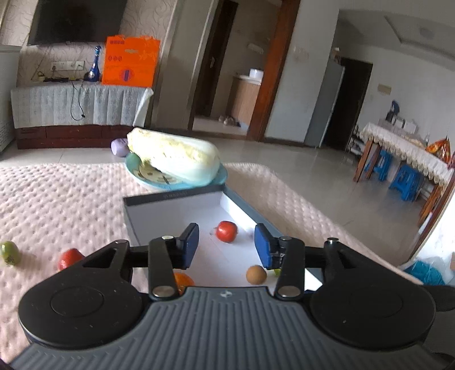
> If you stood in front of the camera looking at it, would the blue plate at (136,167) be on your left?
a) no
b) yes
a) no
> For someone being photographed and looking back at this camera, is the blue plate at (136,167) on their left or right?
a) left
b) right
b) right
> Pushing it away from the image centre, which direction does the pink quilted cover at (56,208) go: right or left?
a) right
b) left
b) left
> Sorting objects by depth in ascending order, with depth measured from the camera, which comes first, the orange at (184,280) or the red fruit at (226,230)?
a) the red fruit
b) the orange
b) the orange
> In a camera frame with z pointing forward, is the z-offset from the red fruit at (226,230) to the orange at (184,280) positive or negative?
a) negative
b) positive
a) negative
